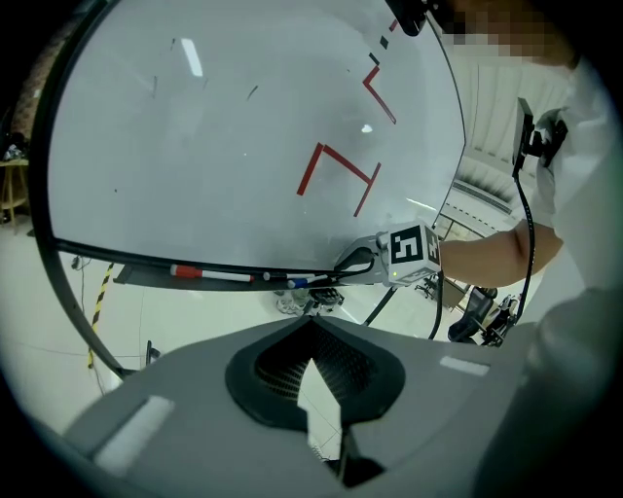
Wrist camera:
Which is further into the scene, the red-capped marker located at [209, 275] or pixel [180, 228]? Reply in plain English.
The red-capped marker located at [209, 275], I'd say.
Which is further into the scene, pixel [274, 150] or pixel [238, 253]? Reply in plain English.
Pixel [238, 253], I'd say.
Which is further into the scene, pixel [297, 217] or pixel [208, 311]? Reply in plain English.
Pixel [208, 311], I'd say.
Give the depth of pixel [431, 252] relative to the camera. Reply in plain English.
Roughly 6.9 inches.
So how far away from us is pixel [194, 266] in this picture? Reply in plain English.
Maybe 6.7 inches.
